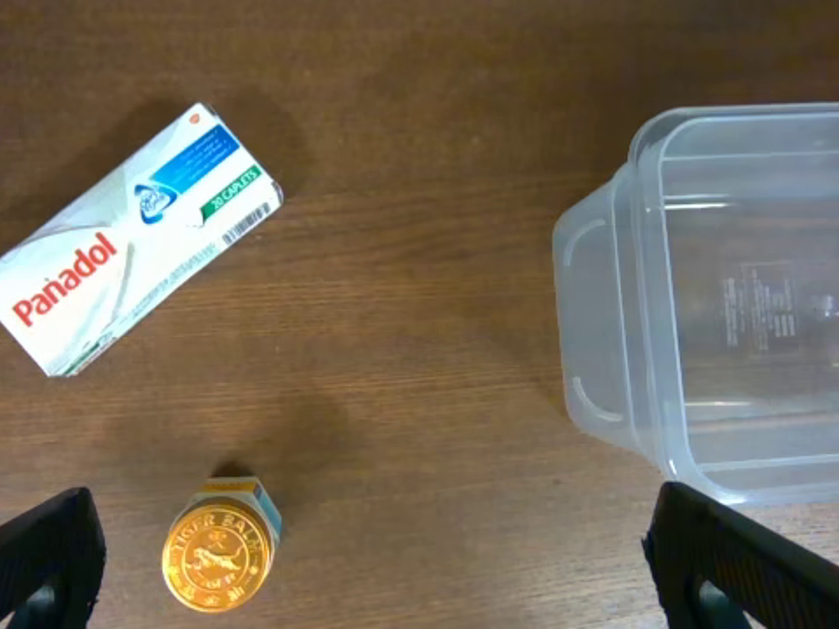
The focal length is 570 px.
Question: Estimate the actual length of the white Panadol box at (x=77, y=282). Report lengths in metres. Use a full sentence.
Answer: Lengthwise, the white Panadol box at (x=77, y=282) comes in at around 0.118 m.

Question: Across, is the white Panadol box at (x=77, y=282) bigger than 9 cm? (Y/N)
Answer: N.

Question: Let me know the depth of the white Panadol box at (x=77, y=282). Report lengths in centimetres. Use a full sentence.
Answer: From the lens, the white Panadol box at (x=77, y=282) is about 22.7 cm away.

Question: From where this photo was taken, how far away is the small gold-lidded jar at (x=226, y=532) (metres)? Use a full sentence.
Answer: The small gold-lidded jar at (x=226, y=532) is at a depth of 0.204 m.

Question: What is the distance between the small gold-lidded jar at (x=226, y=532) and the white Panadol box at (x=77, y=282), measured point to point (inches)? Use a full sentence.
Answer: From the small gold-lidded jar at (x=226, y=532) to the white Panadol box at (x=77, y=282) it is 4.5 in.

